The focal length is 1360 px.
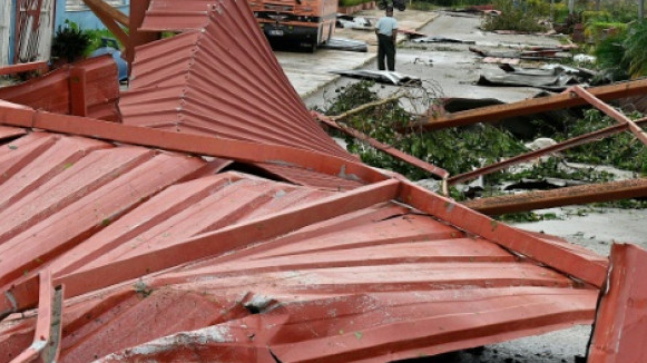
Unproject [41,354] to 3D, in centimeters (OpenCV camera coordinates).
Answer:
(-92, 56, 439)

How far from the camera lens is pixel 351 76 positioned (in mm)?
26191

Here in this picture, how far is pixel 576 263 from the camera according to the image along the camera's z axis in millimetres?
5662

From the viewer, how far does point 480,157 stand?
15.0 m

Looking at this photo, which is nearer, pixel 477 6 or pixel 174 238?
pixel 174 238

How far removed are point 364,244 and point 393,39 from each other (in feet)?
77.4

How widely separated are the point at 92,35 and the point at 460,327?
800 inches

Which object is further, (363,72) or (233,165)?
(363,72)

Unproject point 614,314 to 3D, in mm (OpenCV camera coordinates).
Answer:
(941, 431, 4488)

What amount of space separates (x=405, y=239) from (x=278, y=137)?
2.88 meters

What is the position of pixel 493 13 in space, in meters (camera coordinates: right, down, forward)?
(7.87, -7.76, 63.25)

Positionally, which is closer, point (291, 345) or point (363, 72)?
point (291, 345)

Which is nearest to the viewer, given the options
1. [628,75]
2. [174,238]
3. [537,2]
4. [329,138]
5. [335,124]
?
[174,238]

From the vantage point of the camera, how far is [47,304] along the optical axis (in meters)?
4.60

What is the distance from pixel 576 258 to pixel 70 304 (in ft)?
6.96

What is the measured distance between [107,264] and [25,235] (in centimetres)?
104

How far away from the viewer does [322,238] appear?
5639 millimetres

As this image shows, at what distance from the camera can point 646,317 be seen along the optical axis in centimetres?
456

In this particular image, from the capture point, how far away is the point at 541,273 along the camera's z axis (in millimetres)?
5599

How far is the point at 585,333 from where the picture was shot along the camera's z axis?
7753 mm

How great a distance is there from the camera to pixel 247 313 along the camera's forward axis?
453 centimetres

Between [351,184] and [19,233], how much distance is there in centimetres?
167

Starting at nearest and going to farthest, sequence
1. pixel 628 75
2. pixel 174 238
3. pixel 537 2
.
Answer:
1. pixel 174 238
2. pixel 628 75
3. pixel 537 2
